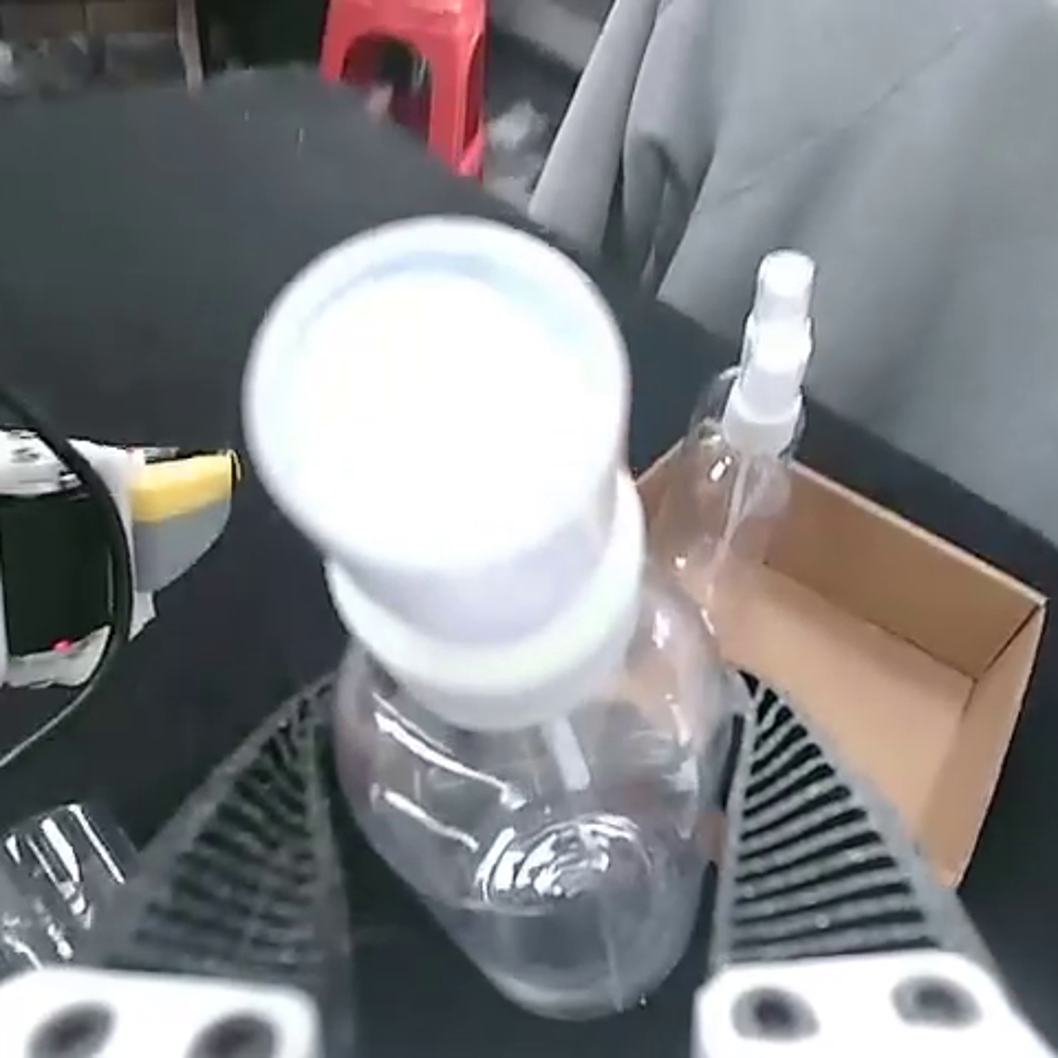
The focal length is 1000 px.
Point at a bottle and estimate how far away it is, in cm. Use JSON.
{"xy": [728, 486], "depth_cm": 35.2}
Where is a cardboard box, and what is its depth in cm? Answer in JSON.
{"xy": [900, 640], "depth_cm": 40.3}
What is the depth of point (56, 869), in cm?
26.8
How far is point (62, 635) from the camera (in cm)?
20.6
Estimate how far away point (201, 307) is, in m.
0.461
